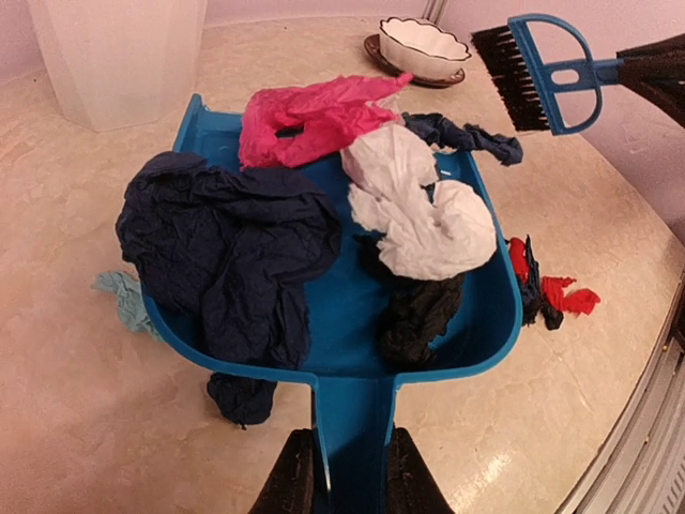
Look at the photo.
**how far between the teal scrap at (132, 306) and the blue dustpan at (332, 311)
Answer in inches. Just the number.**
6.6

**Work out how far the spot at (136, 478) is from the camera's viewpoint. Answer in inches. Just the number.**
6.5

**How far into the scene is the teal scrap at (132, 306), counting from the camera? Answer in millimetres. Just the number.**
220

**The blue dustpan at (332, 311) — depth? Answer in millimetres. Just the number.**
120

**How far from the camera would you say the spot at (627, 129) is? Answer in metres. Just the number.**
0.524

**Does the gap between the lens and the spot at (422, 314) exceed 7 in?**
No

